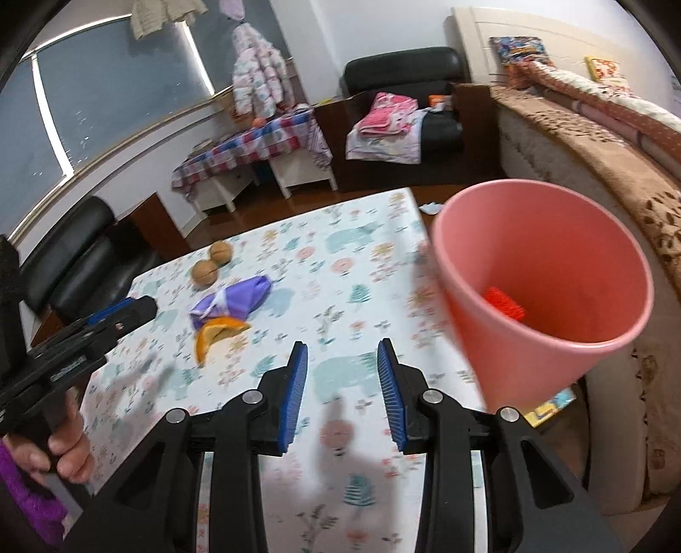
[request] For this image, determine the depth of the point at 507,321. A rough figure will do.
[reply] ~13 centimetres
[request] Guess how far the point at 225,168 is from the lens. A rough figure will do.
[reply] ~156 centimetres
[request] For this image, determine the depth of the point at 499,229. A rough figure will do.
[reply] ~27 centimetres
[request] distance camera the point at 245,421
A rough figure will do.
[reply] ~7 centimetres
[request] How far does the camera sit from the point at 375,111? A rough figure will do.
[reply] ~118 centimetres
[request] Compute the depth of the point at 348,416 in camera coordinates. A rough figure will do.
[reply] ~16 centimetres
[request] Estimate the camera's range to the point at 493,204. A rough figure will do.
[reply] ~25 centimetres
